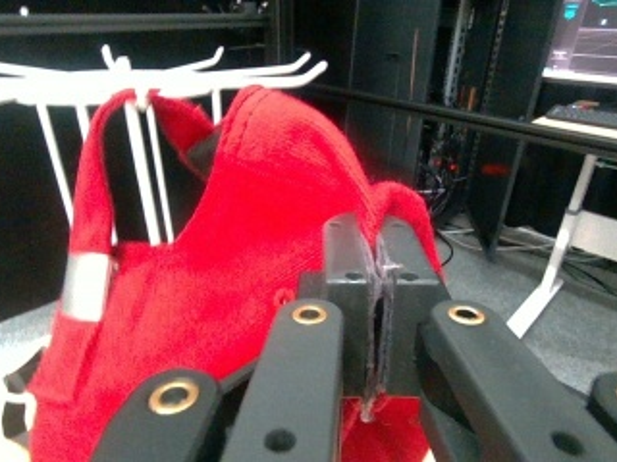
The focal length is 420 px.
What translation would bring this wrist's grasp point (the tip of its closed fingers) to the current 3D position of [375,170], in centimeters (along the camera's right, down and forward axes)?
(26.9, -26.2, 164.4)

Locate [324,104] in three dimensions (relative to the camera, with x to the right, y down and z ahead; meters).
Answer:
(0.066, -0.494, 1.635)

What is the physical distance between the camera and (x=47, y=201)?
117.1 cm

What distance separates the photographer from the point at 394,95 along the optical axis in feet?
5.127

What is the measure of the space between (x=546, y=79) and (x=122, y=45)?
131.6cm

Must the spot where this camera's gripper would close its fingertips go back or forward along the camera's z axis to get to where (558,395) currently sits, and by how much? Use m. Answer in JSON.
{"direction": "back", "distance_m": 0.059}

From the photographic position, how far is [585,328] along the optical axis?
1523 mm

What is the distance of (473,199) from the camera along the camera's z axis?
203.6cm

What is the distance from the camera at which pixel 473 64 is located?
6.193 feet

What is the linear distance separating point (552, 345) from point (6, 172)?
1753 mm

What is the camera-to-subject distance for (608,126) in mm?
1138

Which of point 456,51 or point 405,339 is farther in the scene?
point 456,51

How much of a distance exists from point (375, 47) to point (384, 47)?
0.135ft

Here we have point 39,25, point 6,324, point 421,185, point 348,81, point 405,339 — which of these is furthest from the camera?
point 421,185

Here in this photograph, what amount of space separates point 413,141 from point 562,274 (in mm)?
923

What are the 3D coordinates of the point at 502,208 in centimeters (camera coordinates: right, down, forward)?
(75.4, -8.7, 160.2)

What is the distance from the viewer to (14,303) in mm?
1211

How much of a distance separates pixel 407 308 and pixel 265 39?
150.9cm

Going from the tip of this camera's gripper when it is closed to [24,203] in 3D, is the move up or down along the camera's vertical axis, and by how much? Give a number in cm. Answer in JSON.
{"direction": "up", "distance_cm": 8.1}

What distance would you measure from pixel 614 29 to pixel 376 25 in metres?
0.740

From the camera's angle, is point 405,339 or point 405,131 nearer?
point 405,339

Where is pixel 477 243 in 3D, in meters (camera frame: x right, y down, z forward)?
(0.836, 0.062, 2.045)

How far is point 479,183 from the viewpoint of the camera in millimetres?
1951

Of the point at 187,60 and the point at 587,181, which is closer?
the point at 187,60

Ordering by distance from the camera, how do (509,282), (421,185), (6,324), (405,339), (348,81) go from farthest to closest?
(421,185) → (509,282) → (348,81) → (6,324) → (405,339)

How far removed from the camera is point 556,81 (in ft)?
4.463

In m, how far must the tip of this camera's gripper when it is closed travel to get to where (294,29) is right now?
1.477
